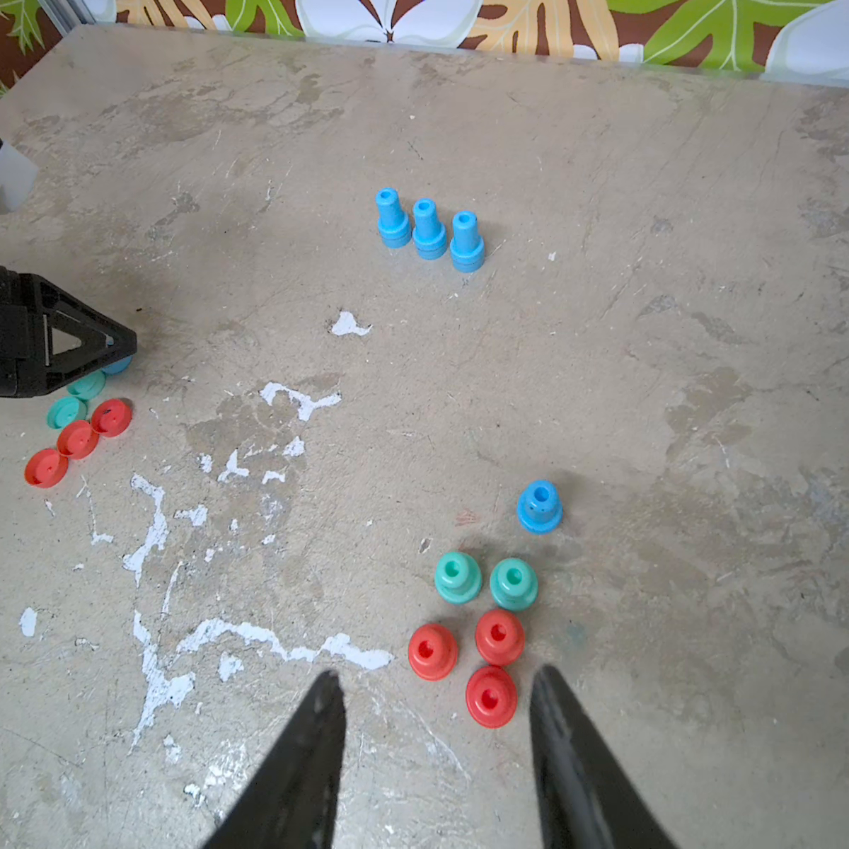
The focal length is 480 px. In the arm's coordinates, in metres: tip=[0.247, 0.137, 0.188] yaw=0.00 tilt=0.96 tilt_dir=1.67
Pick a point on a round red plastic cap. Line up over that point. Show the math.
Round red plastic cap: pixel (433, 649)
Where the gripper would land: (477, 696)
Gap right in the picture ≈ -0.020 m
Gap up in the picture ≈ 0.019 m
Picture right, in the arm's axes = (cos(yaw), sin(yaw)) = (cos(0.00), sin(0.00)) = (1.000, 0.000)
Picture up, in the arm's axes = (-sin(yaw), cos(yaw)) = (0.000, 1.000)
Move = gap right × picture right + gap up × picture up = -0.020 × (1.000, 0.000) + 0.019 × (0.000, 1.000) = (-0.020, 0.019) m
Goal = tip + move = (0.247, 0.137) + (-0.020, 0.019) = (0.227, 0.156) m
Length of the move = √((-0.020)² + 0.019²) = 0.028 m
Already lined up (within 0.02 m)? 0.028 ≥ 0.02, so no
